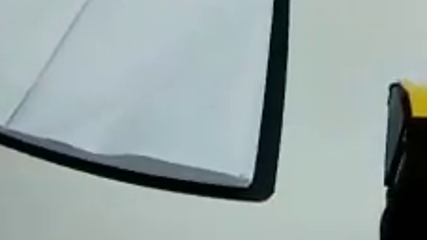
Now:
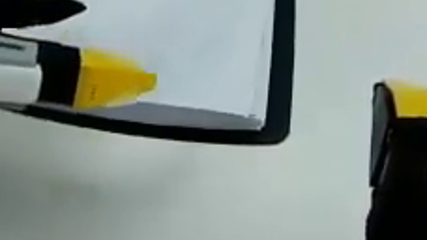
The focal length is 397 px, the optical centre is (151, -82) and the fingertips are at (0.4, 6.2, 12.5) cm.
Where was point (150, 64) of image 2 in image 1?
[141, 115]
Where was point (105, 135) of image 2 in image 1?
[96, 180]
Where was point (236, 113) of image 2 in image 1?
[224, 171]
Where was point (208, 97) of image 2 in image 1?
[197, 154]
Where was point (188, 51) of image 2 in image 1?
[179, 105]
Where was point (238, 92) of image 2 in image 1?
[228, 150]
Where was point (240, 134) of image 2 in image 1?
[228, 189]
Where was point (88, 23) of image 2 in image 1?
[81, 63]
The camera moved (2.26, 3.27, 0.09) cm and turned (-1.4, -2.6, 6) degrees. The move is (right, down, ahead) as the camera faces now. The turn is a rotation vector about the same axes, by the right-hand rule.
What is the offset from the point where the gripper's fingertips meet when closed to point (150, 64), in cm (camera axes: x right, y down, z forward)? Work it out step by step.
Same point in image 1: (141, 115)
Lens distortion: too large to triangulate
Depth by eye ≈ 26.5 cm
Right of the camera ≈ -0.1 cm
Down from the camera ≈ 10.2 cm
Offset = (right, down, depth) - fingertips = (-0.1, 10.2, 26.5) - (0.4, 6.2, 12.5) = (-0.5, 4.0, 14.0) cm
Between the fingers? no
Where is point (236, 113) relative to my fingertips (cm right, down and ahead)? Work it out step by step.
Same point in image 1: (224, 171)
Lens distortion: too large to triangulate
Depth by eye ≈ 21.0 cm
Right of the camera ≈ 5.0 cm
Down from the camera ≈ 11.5 cm
Offset = (right, down, depth) - fingertips = (5.0, 11.5, 21.0) - (0.4, 6.2, 12.5) = (4.6, 5.3, 8.5) cm
Between the fingers? no
